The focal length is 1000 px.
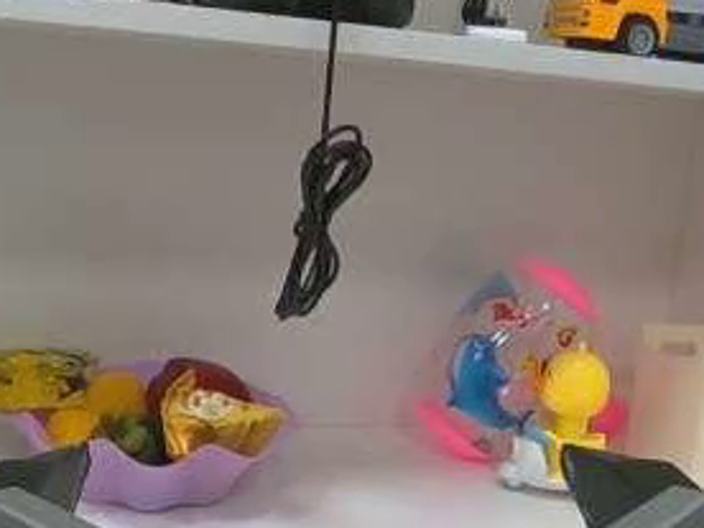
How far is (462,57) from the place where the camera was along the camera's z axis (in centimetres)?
63.6

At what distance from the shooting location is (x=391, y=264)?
0.911 m

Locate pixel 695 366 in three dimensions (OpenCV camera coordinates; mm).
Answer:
(276, 82, 830)

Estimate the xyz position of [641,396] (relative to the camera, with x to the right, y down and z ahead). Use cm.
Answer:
(25.4, 11.7, 90.4)

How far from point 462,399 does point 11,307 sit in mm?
379

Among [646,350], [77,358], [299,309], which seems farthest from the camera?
[646,350]

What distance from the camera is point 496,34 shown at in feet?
2.312

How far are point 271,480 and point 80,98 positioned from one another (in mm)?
341

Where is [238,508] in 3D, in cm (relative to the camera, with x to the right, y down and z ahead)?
(-8.3, 17.6, 72.0)

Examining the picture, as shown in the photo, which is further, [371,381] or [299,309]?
[371,381]

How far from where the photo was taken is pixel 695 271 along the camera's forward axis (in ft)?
3.239

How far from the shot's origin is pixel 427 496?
78.4 centimetres

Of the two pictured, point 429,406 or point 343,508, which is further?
point 429,406

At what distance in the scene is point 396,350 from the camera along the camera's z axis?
0.931 meters

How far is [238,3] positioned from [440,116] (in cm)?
31.8

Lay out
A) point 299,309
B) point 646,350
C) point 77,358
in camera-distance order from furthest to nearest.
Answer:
point 646,350, point 77,358, point 299,309

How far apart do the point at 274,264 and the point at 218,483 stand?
237 millimetres

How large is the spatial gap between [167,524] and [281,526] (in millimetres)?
80

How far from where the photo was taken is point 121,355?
0.846 metres

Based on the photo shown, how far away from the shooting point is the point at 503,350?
2.716ft

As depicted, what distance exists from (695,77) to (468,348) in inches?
10.98

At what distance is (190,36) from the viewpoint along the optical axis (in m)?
0.579

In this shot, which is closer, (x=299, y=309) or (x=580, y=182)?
(x=299, y=309)
